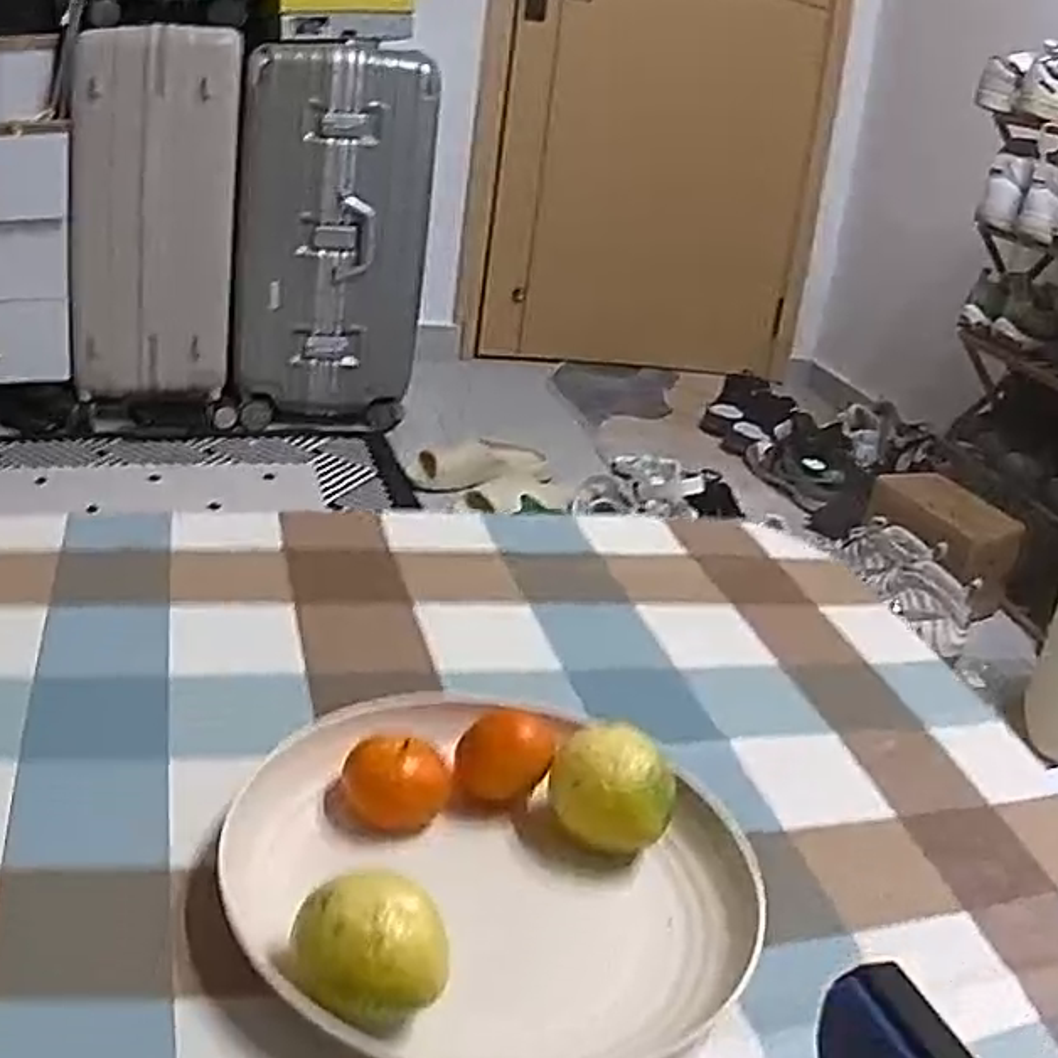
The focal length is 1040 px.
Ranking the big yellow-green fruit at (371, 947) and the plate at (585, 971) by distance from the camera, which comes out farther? plate
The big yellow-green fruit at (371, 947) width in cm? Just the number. 5.0
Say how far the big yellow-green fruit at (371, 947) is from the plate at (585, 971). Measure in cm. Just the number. 9.6
